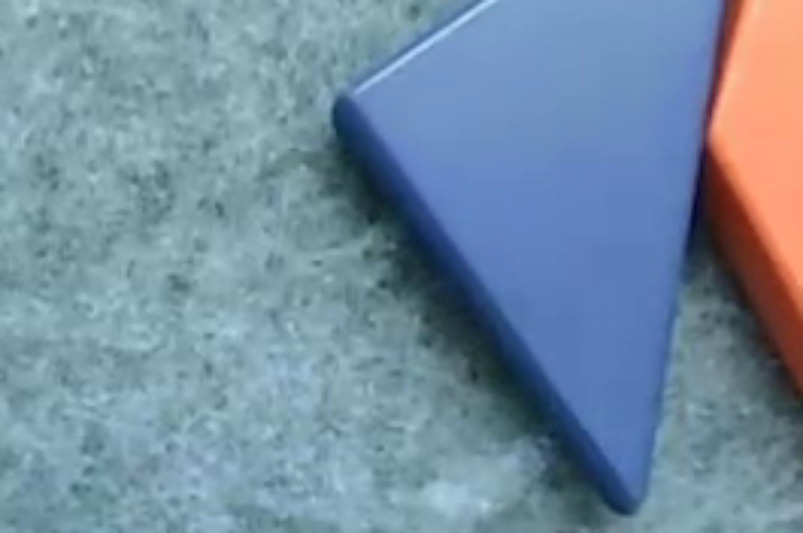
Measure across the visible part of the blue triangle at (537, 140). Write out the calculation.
Physical size ≈ 3.4 cm
Opposite edges: (338, 107), (705, 169)
Apparent size = √((705 - 338)² + (169 - 107)²) = 372 px
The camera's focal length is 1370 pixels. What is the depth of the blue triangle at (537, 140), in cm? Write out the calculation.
Distance = focal length × physical size / apparent size = 1370 × 3.4 / 372 = 12.5 cm
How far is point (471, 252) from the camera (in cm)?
12.4
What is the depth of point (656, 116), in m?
0.125
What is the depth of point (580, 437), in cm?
12.5
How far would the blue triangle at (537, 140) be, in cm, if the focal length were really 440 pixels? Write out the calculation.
Distance = focal length × physical size / apparent size = 440 × 3.4 / 372 = 4.0 cm
